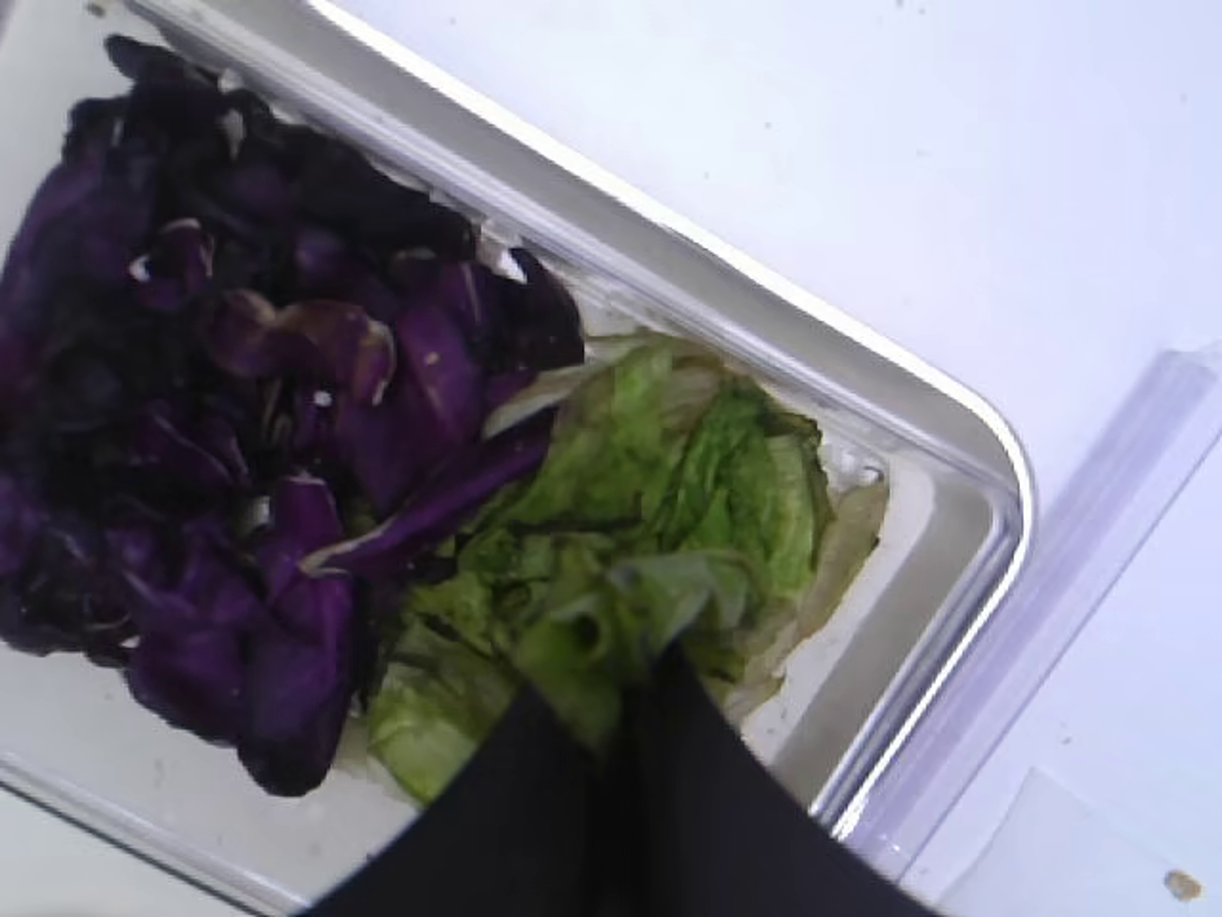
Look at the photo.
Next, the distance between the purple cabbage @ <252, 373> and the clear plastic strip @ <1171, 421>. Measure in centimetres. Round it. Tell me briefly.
Looks like 19 centimetres.
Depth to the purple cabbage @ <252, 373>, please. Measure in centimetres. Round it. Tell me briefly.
Roughly 18 centimetres.
